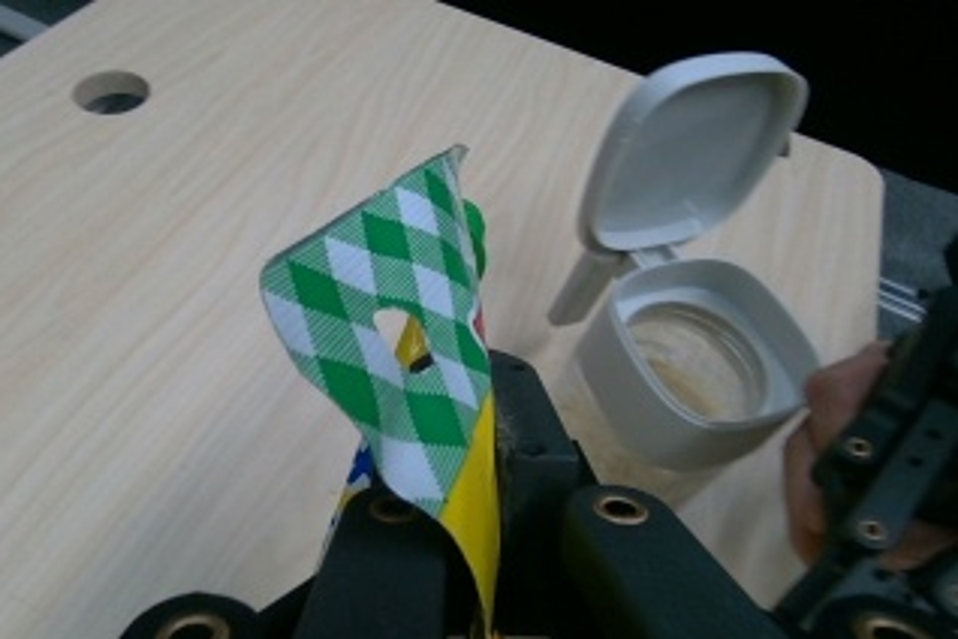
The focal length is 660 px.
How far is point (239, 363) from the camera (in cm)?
33.6
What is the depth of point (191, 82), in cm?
46.0
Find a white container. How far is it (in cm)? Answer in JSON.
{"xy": [694, 354], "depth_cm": 28.1}
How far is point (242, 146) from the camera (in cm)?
42.9
